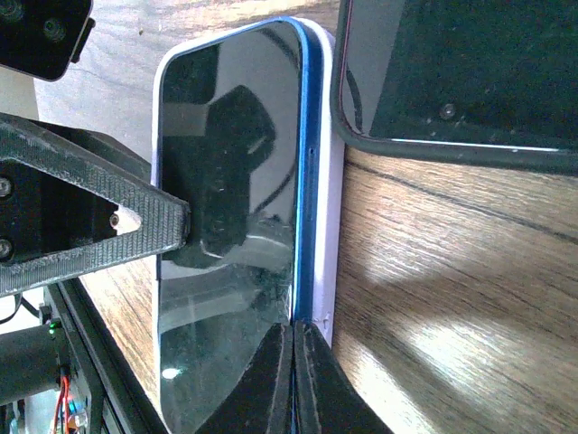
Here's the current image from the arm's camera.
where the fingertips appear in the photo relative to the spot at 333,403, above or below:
above
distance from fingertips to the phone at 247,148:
0.057 m
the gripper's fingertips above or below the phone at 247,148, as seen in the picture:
below
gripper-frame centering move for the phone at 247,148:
left: 0.014 m, up: 0.045 m
